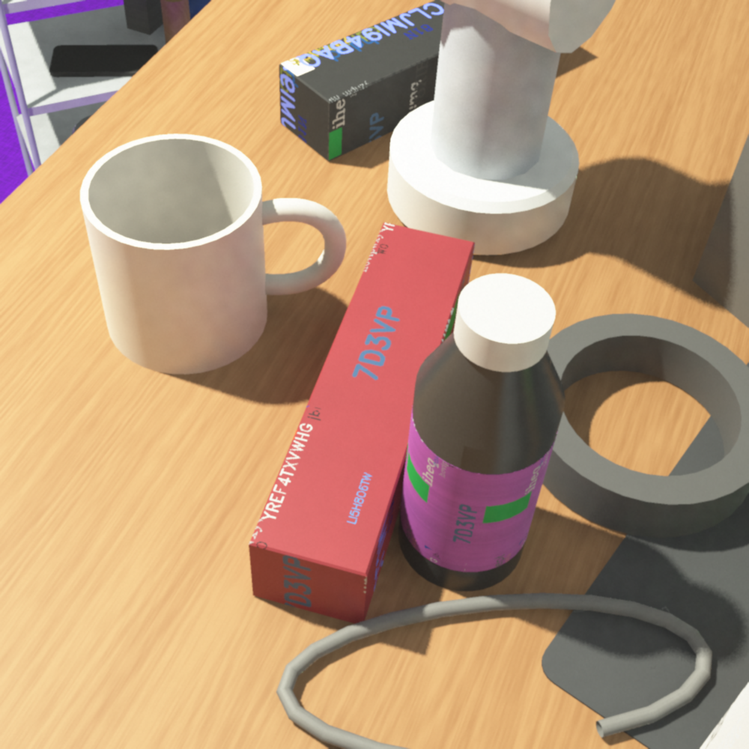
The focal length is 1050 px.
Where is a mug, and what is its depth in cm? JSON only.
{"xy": [195, 281], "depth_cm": 43.0}
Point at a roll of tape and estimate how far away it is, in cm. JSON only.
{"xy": [681, 367], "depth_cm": 47.0}
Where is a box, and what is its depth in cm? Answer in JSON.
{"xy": [358, 431], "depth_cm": 40.6}
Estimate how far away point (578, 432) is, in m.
0.46
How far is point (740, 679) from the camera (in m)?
0.39
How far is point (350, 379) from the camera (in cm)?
42.3
